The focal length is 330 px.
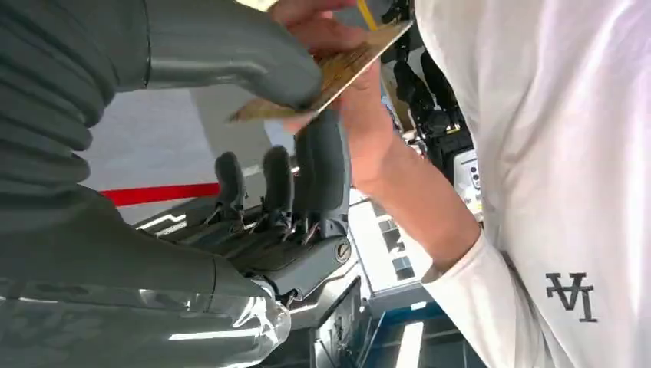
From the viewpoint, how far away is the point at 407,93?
2206mm

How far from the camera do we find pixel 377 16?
8.160 ft

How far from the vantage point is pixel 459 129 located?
202.5cm
